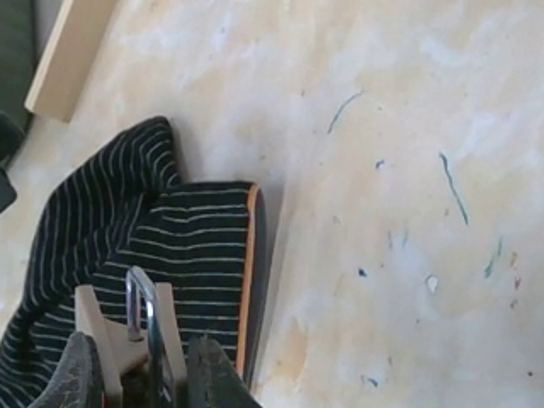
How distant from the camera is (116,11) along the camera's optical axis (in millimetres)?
400

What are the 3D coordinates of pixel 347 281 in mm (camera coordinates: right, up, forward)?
(24, -25, 240)

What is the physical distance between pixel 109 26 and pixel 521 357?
0.953ft

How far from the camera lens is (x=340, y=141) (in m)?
0.257

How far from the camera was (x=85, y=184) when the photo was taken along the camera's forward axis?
1.112 ft

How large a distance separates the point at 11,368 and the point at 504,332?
0.259 metres

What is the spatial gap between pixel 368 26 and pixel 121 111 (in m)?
0.155

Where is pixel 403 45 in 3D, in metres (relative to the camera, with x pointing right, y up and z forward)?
(0.042, 0.051, 0.247)

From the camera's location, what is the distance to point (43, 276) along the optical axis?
352mm

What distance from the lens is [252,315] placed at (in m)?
0.264

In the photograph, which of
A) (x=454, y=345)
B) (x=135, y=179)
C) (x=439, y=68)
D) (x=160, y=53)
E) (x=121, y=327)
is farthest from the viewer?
(x=160, y=53)

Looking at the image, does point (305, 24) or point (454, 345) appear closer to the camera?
point (454, 345)

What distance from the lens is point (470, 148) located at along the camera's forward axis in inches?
8.67

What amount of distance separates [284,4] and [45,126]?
0.654 feet

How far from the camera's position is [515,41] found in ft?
0.716

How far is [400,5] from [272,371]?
5.10 inches

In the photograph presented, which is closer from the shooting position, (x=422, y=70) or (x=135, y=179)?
(x=422, y=70)

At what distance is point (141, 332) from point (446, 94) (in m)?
0.133

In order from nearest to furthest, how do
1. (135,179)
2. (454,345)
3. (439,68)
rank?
1. (454,345)
2. (439,68)
3. (135,179)

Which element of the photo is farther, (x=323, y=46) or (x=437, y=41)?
(x=323, y=46)

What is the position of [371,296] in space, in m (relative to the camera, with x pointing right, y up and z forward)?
(0.030, -0.029, 0.232)

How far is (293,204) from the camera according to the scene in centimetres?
26.6

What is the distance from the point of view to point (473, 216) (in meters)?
0.213
